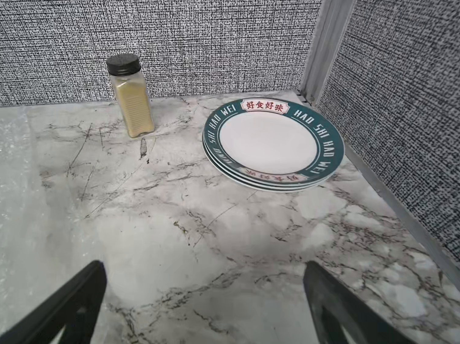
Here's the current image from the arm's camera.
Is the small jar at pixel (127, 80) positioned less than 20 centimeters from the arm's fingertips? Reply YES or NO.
NO
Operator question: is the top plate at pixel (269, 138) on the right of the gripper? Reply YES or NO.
YES
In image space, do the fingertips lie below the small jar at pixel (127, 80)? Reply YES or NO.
YES
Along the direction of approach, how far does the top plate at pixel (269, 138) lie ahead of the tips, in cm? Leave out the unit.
23.3
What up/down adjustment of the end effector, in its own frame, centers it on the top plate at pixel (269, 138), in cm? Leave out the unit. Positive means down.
2.5
